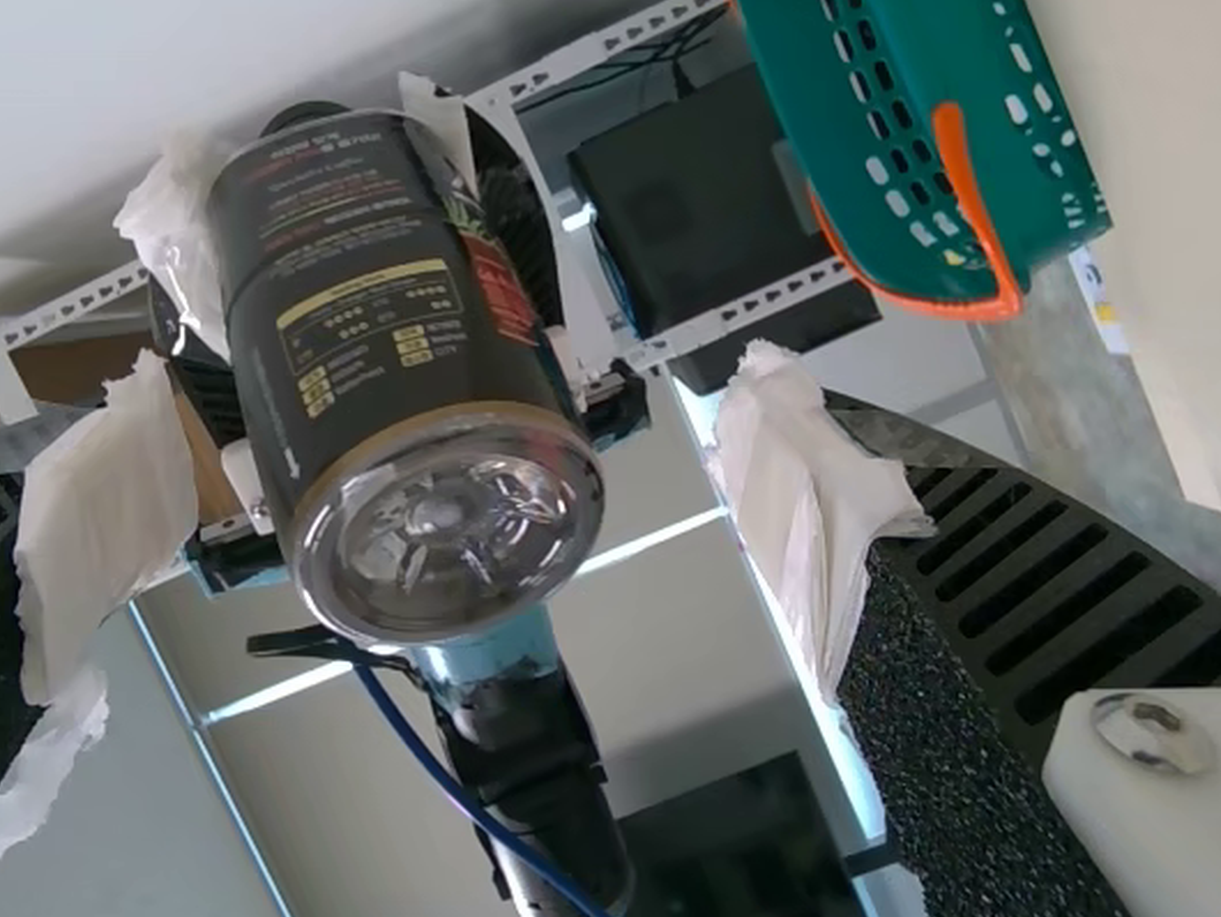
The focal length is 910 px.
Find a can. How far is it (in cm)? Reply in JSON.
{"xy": [427, 464], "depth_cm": 15.8}
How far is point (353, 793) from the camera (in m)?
2.657
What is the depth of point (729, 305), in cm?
111.9
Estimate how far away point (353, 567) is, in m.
0.168
